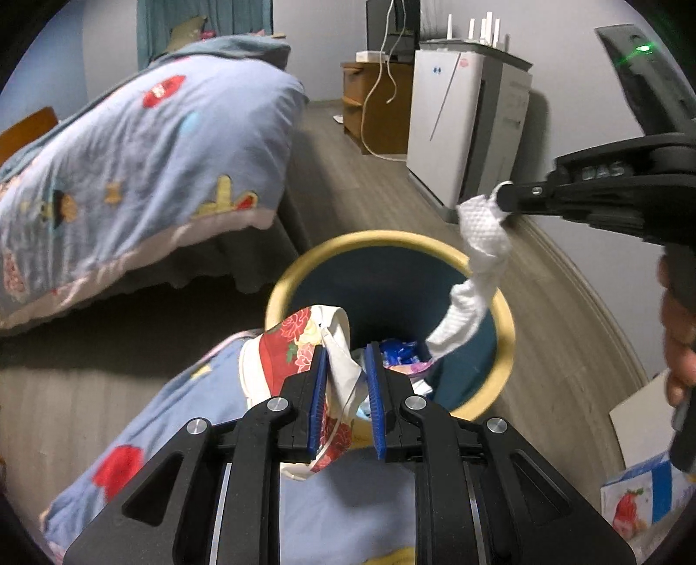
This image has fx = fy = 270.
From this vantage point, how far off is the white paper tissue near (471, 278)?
0.186 metres.
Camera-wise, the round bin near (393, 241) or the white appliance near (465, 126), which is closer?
The round bin.
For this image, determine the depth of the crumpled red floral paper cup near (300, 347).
0.129 metres.
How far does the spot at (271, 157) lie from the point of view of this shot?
0.250 metres.
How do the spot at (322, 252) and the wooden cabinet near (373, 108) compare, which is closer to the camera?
The spot at (322, 252).
